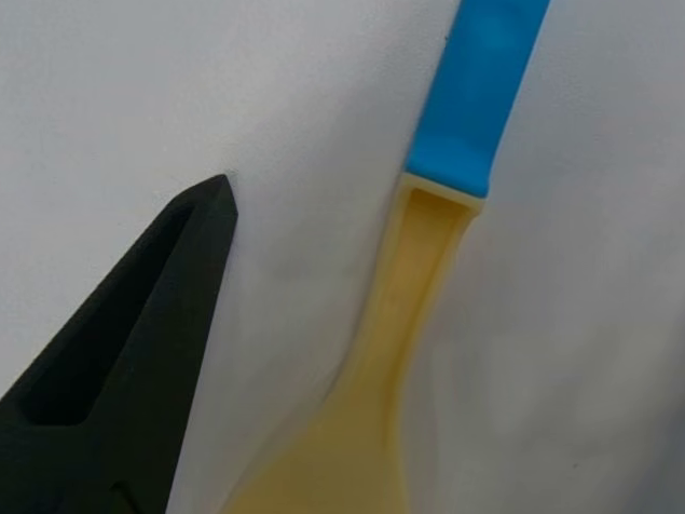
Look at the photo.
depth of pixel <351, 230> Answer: Approximately 12.1 cm.
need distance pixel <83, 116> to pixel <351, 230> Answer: Approximately 4.7 cm.
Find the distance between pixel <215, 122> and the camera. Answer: Approximately 11.9 cm.
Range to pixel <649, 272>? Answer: Approximately 11.9 cm.
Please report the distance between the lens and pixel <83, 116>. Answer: Approximately 12.0 cm.
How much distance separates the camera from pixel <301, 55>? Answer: Approximately 11.6 cm.
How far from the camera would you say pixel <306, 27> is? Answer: Approximately 11.5 cm.
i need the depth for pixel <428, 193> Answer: Approximately 11.5 cm.
